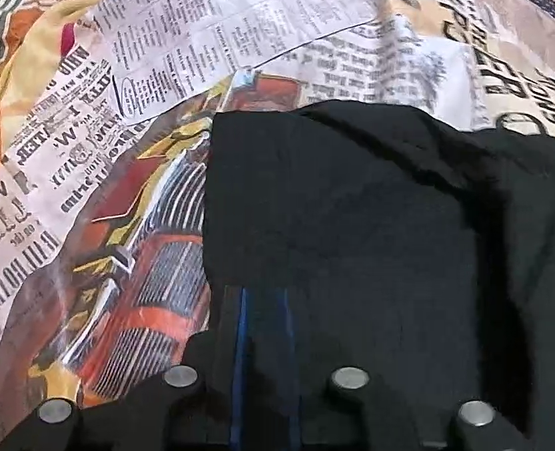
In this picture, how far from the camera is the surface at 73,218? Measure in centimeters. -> 24.9 centimeters, roughly.
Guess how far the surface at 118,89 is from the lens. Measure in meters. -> It's roughly 0.292 meters from the lens.
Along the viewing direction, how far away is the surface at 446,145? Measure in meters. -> It's about 0.212 meters away.
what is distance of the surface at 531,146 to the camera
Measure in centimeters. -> 20.7 centimeters, roughly.
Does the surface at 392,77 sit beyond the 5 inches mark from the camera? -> yep
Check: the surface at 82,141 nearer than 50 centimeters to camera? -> yep
